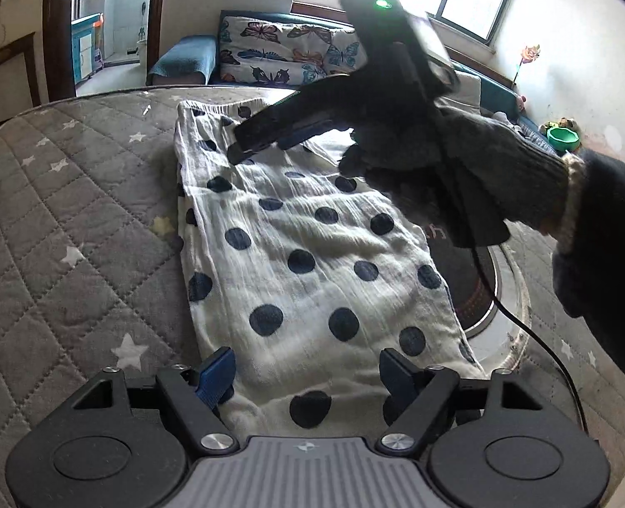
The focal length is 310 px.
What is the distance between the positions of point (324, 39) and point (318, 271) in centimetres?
172.4

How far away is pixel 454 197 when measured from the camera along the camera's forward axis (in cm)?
17.2

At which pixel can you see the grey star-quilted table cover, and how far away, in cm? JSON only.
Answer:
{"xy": [77, 218], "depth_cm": 21.4}

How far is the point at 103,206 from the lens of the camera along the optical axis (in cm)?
22.9

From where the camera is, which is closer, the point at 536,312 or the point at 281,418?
the point at 281,418

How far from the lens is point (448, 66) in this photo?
0.16 metres

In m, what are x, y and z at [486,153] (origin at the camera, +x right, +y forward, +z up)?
(0.101, 0.153, 0.060)

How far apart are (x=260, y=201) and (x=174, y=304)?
0.10 metres

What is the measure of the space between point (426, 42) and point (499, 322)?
0.23m

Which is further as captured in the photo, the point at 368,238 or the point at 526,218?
the point at 368,238

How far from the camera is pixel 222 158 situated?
26.6cm

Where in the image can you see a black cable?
(536, 338)

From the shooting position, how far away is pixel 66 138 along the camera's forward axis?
0.29 m

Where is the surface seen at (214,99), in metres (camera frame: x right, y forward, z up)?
(-0.145, 0.413, 0.236)

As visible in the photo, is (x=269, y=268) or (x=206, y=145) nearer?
(x=269, y=268)

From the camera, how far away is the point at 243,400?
0.14m

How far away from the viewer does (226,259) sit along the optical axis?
0.623ft

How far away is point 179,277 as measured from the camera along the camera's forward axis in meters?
0.20

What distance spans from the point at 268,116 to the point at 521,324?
0.27 metres
